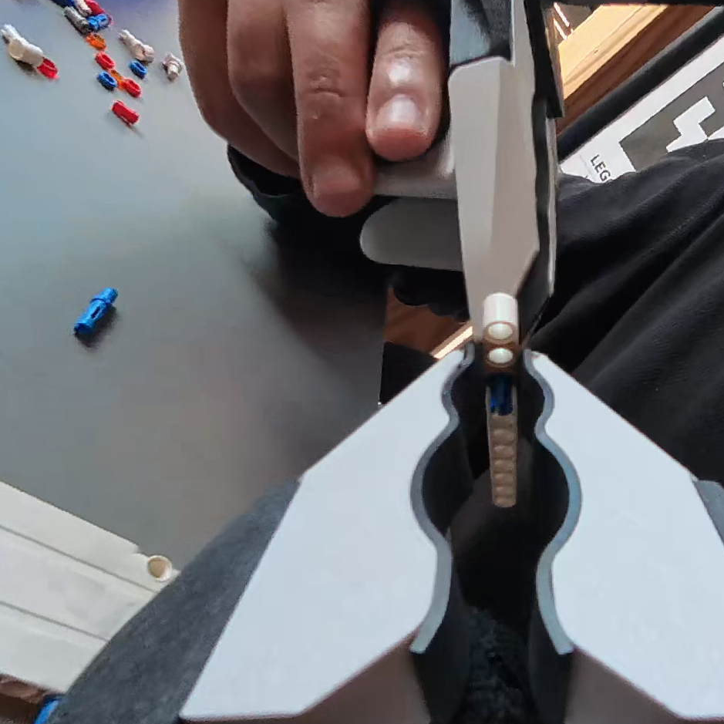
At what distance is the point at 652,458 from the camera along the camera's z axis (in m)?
0.092

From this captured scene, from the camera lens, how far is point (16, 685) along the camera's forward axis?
13.8cm

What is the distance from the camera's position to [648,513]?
81 mm

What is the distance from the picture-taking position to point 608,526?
0.262 feet

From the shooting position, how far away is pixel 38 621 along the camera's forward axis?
0.480 ft

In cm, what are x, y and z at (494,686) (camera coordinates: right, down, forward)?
(5.1, 12.4, 21.7)

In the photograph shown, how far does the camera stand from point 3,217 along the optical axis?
23.3cm

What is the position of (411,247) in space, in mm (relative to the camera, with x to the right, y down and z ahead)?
(18, -33, 194)

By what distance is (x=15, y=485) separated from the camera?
0.567 feet

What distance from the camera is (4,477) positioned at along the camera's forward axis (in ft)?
0.566

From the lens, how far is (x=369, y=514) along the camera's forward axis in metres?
0.090
